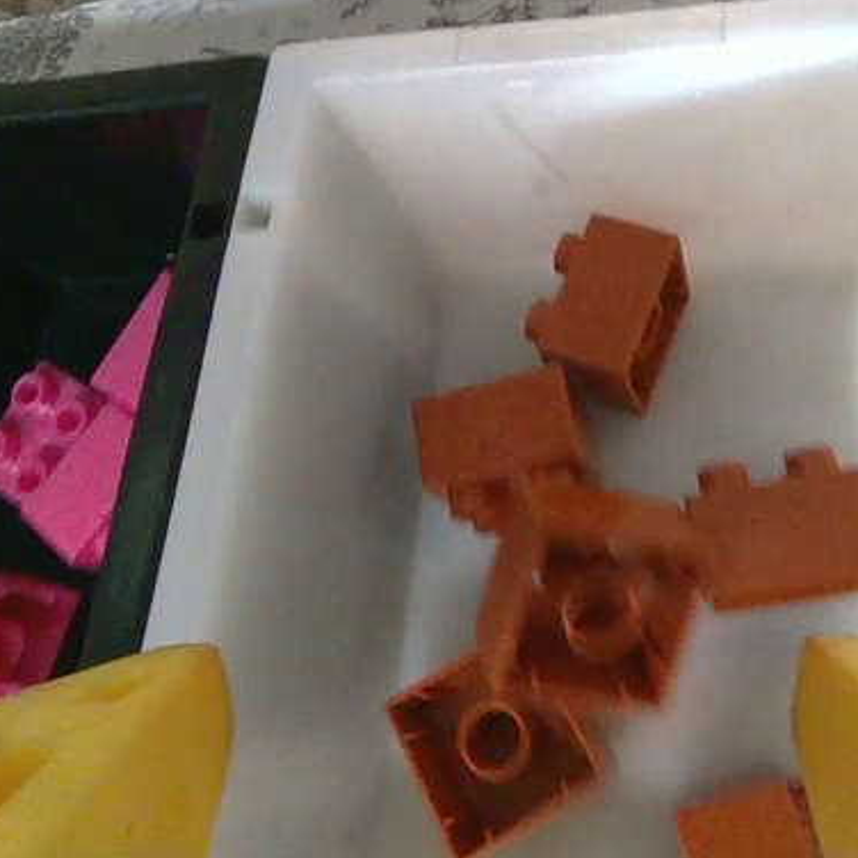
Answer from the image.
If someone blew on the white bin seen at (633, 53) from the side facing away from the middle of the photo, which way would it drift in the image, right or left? Left
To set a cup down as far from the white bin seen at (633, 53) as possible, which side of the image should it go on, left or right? Left
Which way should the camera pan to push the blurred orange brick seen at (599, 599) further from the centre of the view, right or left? Left
